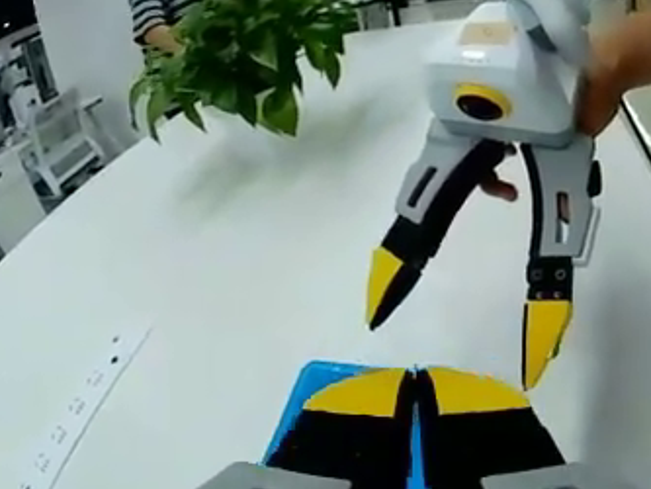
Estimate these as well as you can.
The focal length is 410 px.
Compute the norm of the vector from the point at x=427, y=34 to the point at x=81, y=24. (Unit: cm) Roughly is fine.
They're about 259 cm apart.

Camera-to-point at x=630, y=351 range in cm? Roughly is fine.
The depth is 26 cm.

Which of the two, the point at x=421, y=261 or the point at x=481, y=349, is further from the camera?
That would be the point at x=481, y=349.

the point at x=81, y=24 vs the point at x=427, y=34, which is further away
Probably the point at x=81, y=24.

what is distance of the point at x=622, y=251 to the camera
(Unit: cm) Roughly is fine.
The point at x=622, y=251 sits about 33 cm away.

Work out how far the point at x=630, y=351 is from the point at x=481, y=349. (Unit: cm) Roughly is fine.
Best guess: 12 cm.

